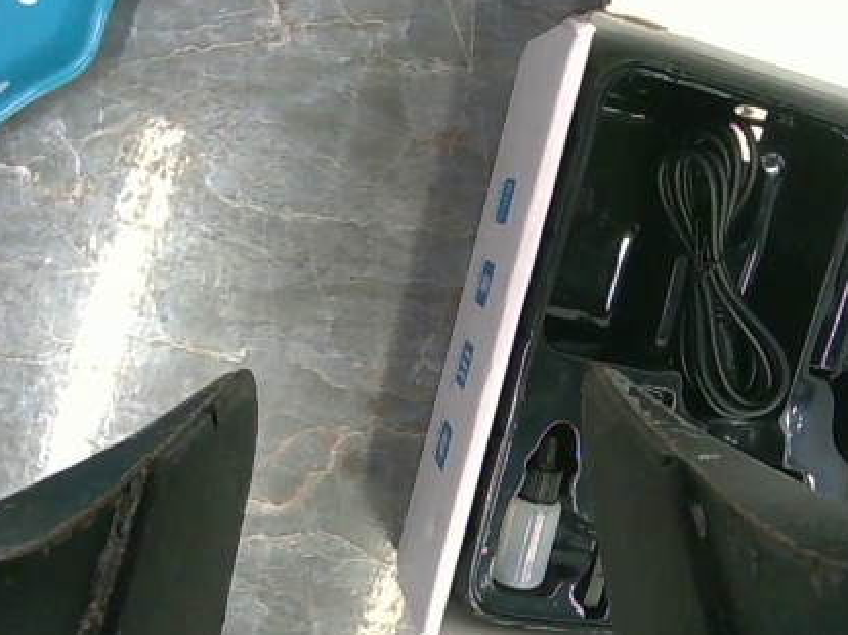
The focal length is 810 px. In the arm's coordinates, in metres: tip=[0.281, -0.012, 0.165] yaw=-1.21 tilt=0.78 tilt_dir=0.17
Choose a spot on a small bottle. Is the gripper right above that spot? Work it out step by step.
Small bottle: at (527, 537)
Where the gripper would land: (344, 290)
Error right in the image: about 0.057 m
Error up in the image: about -0.081 m
Image right, in the arm's axes = (cos(yaw), sin(yaw)) = (cos(-1.21), sin(-1.21)) = (0.353, -0.936)
Image up, in the arm's axes = (-sin(yaw), cos(yaw)) = (0.936, 0.353)
Move = error right * image right + error up * image up = 0.057 * (0.353, -0.936) + (-0.081) * (0.936, 0.353) = (-0.056, -0.082) m
New position = tip + move = (0.281, -0.012) + (-0.056, -0.082) = (0.225, -0.094) m
Length of the move = sqrt((-0.056)^2 + (-0.082)^2) = 0.099 m
Lined up (within 0.02 m)? 0.099 >= 0.02, so no
